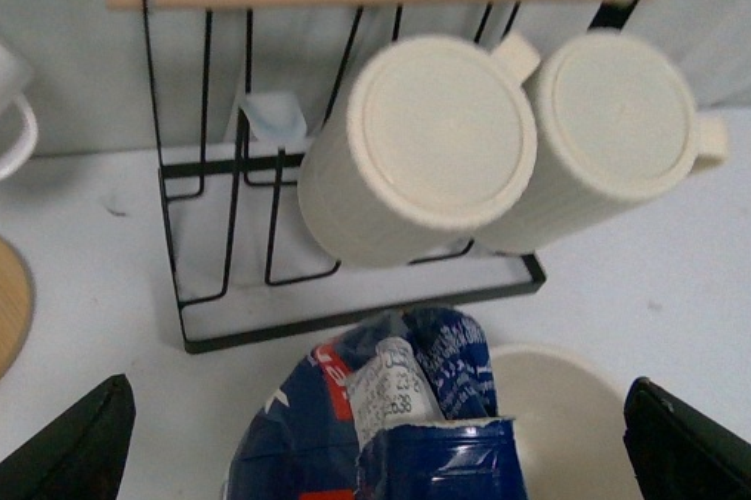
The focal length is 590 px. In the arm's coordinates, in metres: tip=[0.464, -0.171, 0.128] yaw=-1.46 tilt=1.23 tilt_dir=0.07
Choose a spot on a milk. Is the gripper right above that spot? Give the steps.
Milk: at (413, 456)
Where the gripper would land: (349, 419)
Offset right in the image ≈ 0.008 m
Offset up in the image ≈ -0.012 m
Image right, in the arm's axes = (cos(yaw), sin(yaw)) = (cos(-1.46), sin(-1.46)) = (0.111, -0.994)
Image up, in the arm's axes = (-sin(yaw), cos(yaw)) = (0.994, 0.111)
Move = offset right * image right + offset up * image up = 0.008 * (0.111, -0.994) + (-0.012) * (0.994, 0.111) = (-0.011, -0.009) m
Goal = tip + move = (0.464, -0.171) + (-0.011, -0.009) = (0.453, -0.180) m
Distance to move = sqrt((-0.011)^2 + (-0.009)^2) = 0.014 m
Lined up (within 0.02 m)? 0.014 < 0.02, so yes
